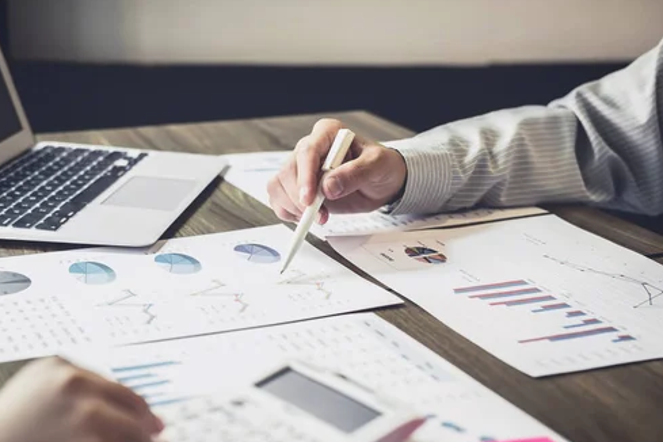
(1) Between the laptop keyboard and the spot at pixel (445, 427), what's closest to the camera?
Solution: the spot at pixel (445, 427)
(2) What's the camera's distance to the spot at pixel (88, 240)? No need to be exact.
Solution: roughly 0.91 m
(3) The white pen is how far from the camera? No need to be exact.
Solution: roughly 0.95 m
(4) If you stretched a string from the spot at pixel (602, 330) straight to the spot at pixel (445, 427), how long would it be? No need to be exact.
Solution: roughly 0.15 m
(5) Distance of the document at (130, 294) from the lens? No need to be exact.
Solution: roughly 0.85 m
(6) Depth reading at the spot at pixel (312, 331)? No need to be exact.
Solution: roughly 0.82 m
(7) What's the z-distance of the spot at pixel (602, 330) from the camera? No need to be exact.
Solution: roughly 0.84 m
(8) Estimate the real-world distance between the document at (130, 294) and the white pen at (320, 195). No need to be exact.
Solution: roughly 0.17 m
